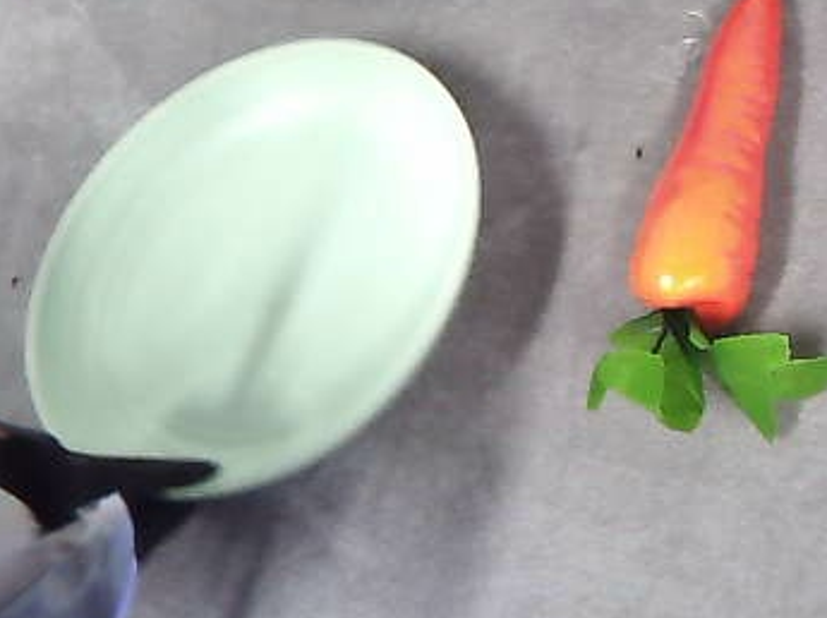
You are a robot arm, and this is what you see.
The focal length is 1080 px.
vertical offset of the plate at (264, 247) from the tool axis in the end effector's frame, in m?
0.058 meters down
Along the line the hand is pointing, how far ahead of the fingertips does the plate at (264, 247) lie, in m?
0.314 meters
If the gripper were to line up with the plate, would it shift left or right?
Left
